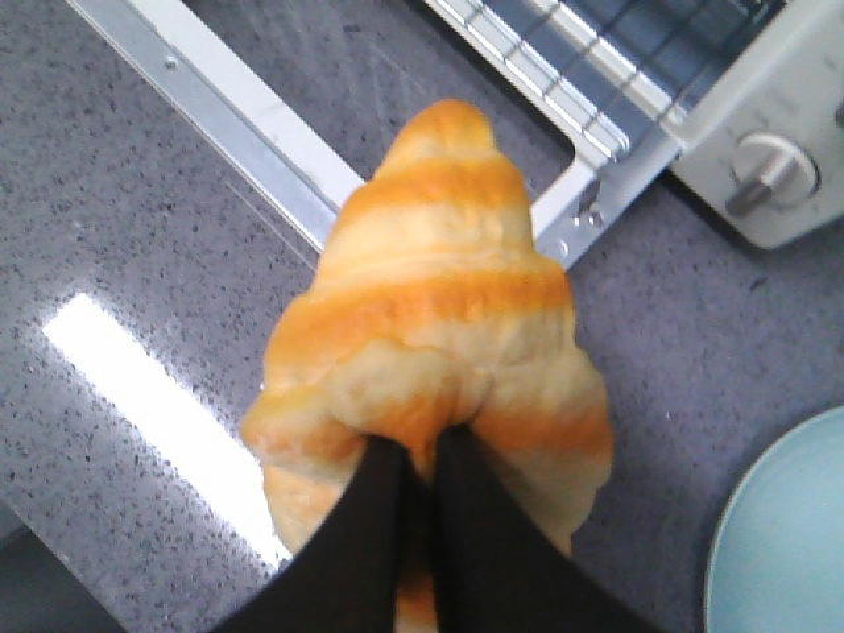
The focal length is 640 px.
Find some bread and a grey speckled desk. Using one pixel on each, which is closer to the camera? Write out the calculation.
Bread: at (442, 331), depth: about 11.6 cm
Grey speckled desk: at (120, 252), depth: about 32.5 cm
Compare the depths: 11.6 < 32.5
Answer: bread
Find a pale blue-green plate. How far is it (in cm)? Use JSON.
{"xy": [791, 541], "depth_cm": 31.8}
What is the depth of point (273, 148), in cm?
30.9
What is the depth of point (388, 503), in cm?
8.7
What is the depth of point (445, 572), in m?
0.096
